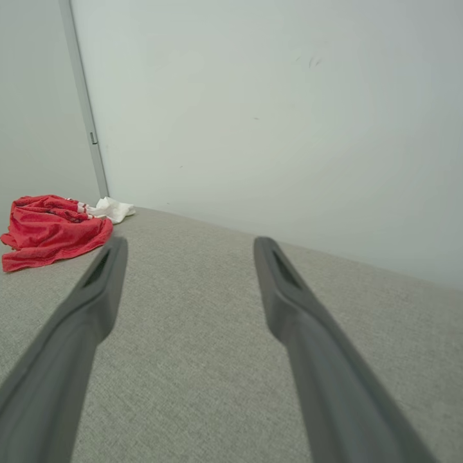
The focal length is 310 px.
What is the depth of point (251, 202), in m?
0.684
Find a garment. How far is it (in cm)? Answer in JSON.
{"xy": [54, 232], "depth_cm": 45.1}
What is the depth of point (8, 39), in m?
0.744
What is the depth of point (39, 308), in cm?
35.5
